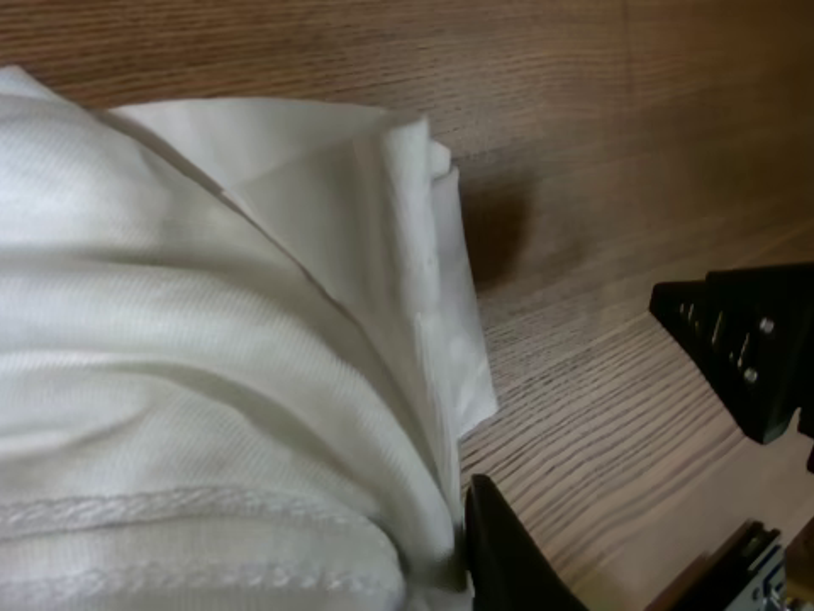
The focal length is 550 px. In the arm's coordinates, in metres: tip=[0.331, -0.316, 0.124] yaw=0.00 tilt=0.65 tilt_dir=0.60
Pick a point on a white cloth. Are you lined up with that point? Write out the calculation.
White cloth: pixel (73, 235)
Spot straight below the gripper: (242, 363)
Gap right in the image ≈ -0.052 m
Gap up in the image ≈ 0.047 m
Image right, in the arm's axes = (cos(yaw), sin(yaw)) = (cos(0.00), sin(0.00)) = (1.000, 0.000)
Image up, in the arm's axes = (-sin(yaw), cos(yaw)) = (0.000, 1.000)
Move = gap right × image right + gap up × image up = -0.052 × (1.000, 0.000) + 0.047 × (0.000, 1.000) = (-0.052, 0.047) m
New position = tip + move = (0.331, -0.316) + (-0.052, 0.047) = (0.279, -0.269) m
Length of the move = √((-0.052)² + 0.047²) = 0.070 m
Lined up (within 0.02 m)? 0.070 ≥ 0.02, so no
